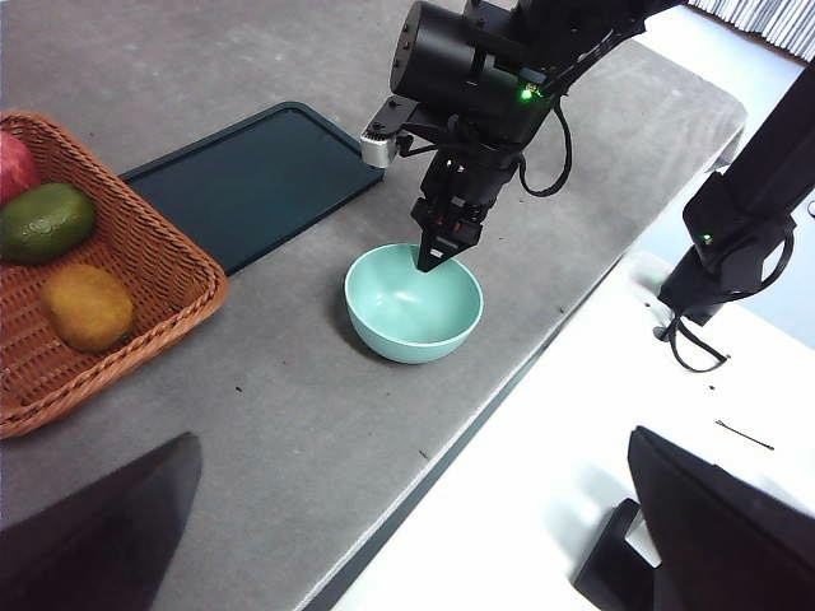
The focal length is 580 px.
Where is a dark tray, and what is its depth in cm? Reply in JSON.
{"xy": [242, 190], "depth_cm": 60.3}
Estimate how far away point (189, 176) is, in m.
0.60
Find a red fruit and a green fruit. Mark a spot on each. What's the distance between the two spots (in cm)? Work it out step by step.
Red fruit: at (18, 171), depth ≈ 47.4 cm
Green fruit: at (52, 217), depth ≈ 46.5 cm
Difference in the image plane ≈ 5.2 cm
Depth difference = 47.4 - 46.5 = 0.9 cm
Straight-line distance = √(difference in the image plane² + depth difference²) = √(5.2² + 0.9²) = 5.3 cm
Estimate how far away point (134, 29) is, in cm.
73.8
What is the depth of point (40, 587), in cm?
7.8
